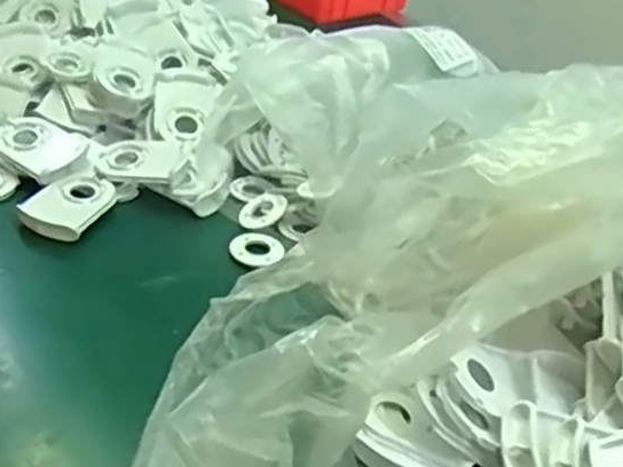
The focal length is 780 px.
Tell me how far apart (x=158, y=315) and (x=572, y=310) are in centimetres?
29.5

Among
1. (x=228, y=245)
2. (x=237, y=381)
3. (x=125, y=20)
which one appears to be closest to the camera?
(x=237, y=381)

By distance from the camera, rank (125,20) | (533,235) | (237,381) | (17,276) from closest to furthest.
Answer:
(237,381)
(533,235)
(17,276)
(125,20)

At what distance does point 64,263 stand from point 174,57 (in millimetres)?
297

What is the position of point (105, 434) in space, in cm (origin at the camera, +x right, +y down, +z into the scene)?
(-12.6, 12.3, 47.4)

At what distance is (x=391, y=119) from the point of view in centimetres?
60.2

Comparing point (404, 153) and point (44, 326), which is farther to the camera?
point (404, 153)

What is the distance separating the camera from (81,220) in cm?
63.4

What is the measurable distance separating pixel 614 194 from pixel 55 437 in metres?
0.35

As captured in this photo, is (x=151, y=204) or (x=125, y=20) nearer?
(x=151, y=204)

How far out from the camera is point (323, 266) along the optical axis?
22.54 inches

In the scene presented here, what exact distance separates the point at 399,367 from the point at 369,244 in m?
0.12

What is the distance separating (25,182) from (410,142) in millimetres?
338

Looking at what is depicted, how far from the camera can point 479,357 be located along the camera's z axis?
50.5cm

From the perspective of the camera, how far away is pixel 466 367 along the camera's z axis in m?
0.48

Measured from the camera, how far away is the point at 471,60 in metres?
0.77

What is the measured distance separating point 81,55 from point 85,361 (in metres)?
0.39

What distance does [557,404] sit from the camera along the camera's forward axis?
1.629 feet

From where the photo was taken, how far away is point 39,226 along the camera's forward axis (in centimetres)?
62.3

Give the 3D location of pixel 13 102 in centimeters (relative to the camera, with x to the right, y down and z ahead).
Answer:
(-28.8, -12.7, 74.2)

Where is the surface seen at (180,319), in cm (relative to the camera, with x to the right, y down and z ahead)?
(-9.7, 6.4, 57.2)

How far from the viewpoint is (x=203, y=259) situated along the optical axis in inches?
25.39

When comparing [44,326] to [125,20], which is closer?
[44,326]
